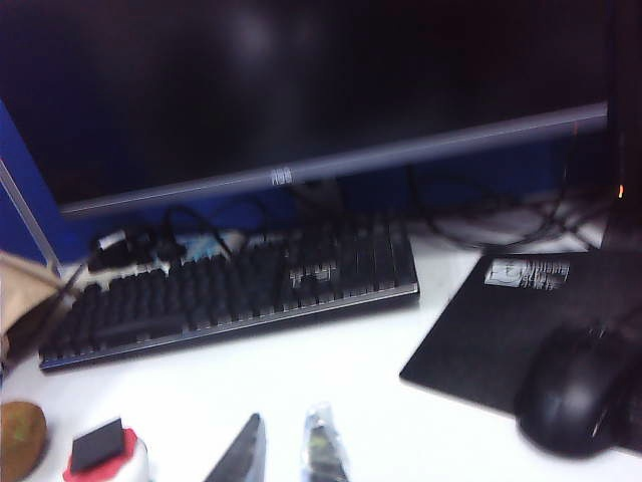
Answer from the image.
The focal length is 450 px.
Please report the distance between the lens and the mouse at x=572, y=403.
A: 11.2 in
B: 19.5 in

A

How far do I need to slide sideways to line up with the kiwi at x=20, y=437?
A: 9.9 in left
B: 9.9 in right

A

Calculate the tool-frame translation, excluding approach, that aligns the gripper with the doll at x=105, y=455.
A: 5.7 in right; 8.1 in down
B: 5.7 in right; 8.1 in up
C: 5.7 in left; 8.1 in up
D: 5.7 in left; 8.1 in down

D

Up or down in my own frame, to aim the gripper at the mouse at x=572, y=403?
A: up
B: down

B

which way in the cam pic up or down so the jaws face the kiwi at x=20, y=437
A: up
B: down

B

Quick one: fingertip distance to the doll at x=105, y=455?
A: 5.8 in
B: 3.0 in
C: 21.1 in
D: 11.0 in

D

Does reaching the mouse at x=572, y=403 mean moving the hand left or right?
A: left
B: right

B

